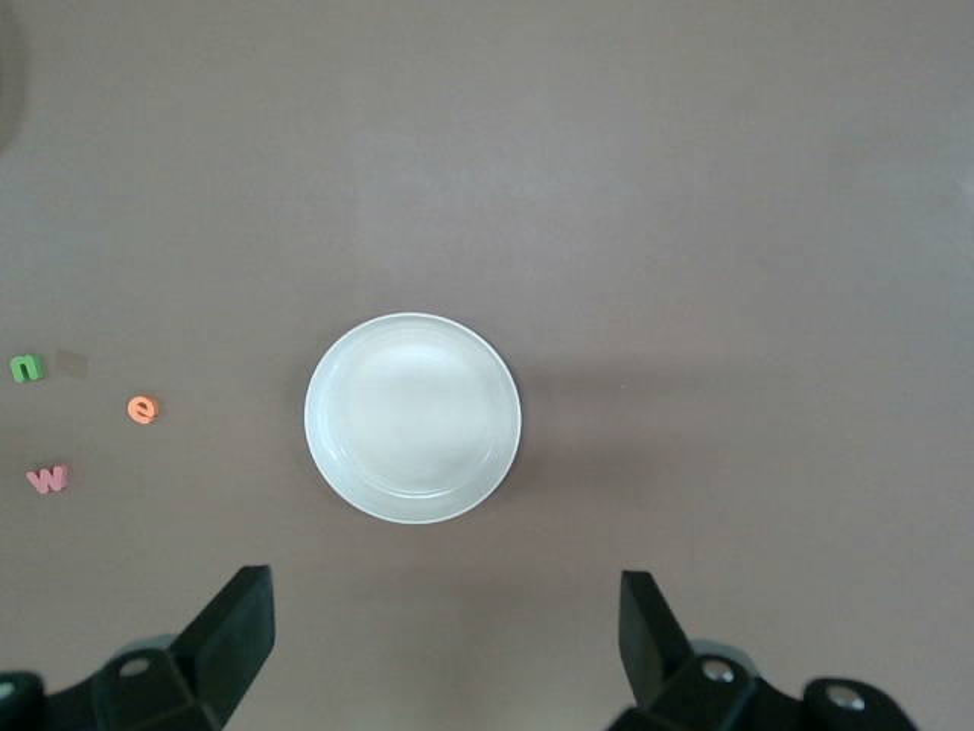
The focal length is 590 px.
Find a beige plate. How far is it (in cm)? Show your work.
Location: (413, 416)
Opposite edges: (336, 342), (489, 495)
Span in pixels = sqrt((489 - 336)^2 + (495 - 342)^2) = 216 px
Physical span: about 19.8 cm
Distance from the camera = focal length * physical span / span in pixels = 590 * 19.8 / 216 = 54.1 cm
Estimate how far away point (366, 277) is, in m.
0.54
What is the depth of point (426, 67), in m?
0.51
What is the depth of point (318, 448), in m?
0.55
